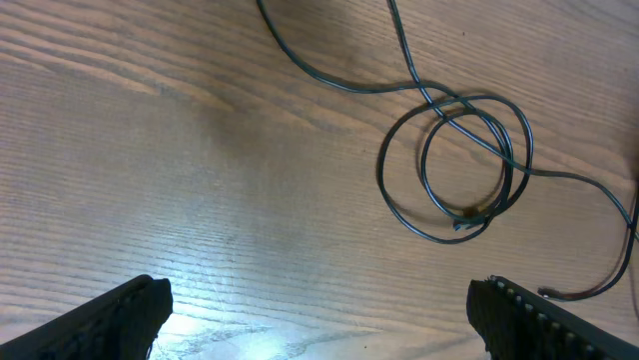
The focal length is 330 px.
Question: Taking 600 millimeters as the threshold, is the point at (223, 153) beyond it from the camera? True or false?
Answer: false

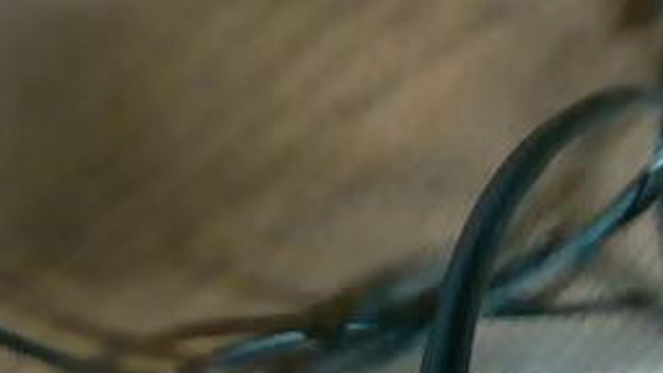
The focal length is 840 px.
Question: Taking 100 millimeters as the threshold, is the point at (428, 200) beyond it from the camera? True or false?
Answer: true

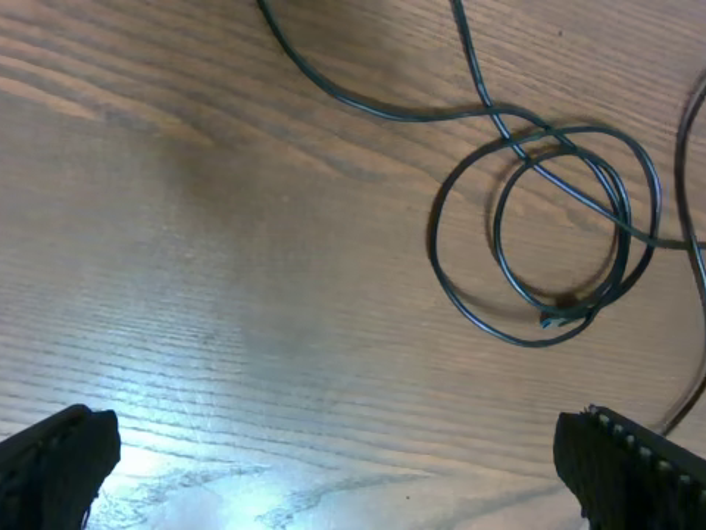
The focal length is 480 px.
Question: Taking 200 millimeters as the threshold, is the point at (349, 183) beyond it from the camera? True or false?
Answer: true

